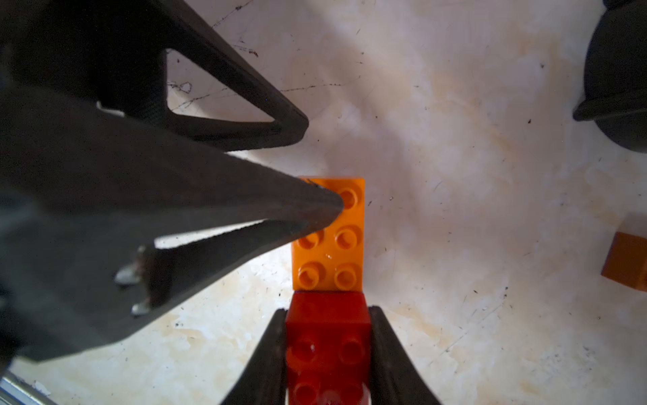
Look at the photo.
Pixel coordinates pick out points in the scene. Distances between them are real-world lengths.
Measured point to point, the point at (210, 279) and the point at (431, 255) are 5.5 inches apart.
The photo places the point at (291, 59) at a depth of 5.5 inches.
Of the two, the point at (405, 200) and the point at (210, 279), the farther is the point at (405, 200).
